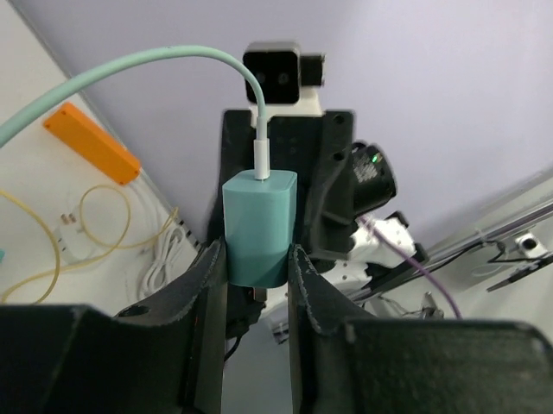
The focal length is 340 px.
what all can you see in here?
there's a dark gripper, a teal block with a cable, an orange box-like object, some yellow and white cables, a purple cable and a black and white robot arm.
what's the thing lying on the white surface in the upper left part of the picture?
it's an orange rectangular object, like a small box or block.
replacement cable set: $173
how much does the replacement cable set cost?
the replacement cable set costs $173.
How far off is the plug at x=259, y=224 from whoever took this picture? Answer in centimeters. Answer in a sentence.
From the viewpoint of this photo, the plug at x=259, y=224 is 13.2 cm away.
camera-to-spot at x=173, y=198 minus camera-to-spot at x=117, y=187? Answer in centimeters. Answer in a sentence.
Taking the spot at x=117, y=187 as the reference, the spot at x=173, y=198 is farther away by 18.6 cm.
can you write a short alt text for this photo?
a robot gripper holds a small block-shaped item with a cable coming out of it, with more robot hardware behind it.
